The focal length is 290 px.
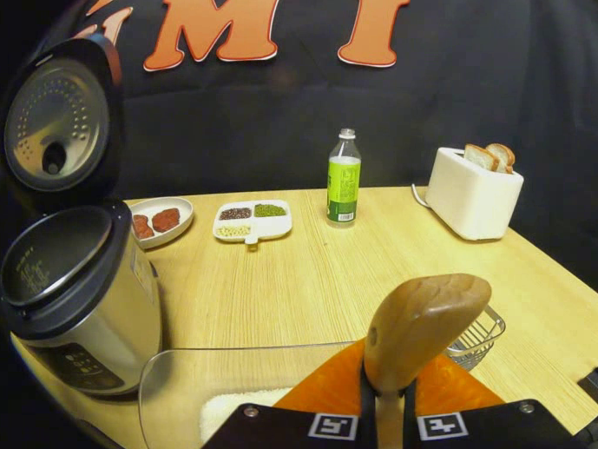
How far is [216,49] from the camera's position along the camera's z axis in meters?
0.55

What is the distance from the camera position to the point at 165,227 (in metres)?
0.55

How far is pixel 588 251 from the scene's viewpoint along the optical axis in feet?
1.58

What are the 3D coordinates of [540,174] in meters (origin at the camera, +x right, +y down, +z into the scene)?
(0.767, -0.192, 0.633)

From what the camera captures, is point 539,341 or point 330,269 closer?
point 539,341

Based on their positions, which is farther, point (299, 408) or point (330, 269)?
point (330, 269)

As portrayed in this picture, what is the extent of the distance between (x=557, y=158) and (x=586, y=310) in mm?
629

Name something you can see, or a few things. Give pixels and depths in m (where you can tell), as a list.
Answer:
- white toaster [471, 194]: 0.434 m
- cooker [79, 302]
- wire chopstick holder [479, 333]
- wooden spoon [424, 325]: 0.071 m
- wooden table [313, 281]: 0.402 m
- green-labelled bottle [345, 178]: 0.498 m

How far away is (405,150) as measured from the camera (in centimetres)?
73.2

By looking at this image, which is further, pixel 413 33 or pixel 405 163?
pixel 405 163

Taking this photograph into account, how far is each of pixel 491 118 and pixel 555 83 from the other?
290 millimetres

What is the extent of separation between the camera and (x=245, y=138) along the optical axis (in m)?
0.69

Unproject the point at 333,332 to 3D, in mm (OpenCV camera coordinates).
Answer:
(34, 146, 310)

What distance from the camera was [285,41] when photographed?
0.55m

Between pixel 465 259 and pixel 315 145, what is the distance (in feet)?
1.63

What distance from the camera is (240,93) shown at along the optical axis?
62.4 centimetres

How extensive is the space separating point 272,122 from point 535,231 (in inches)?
36.31

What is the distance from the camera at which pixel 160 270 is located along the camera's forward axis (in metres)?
0.44
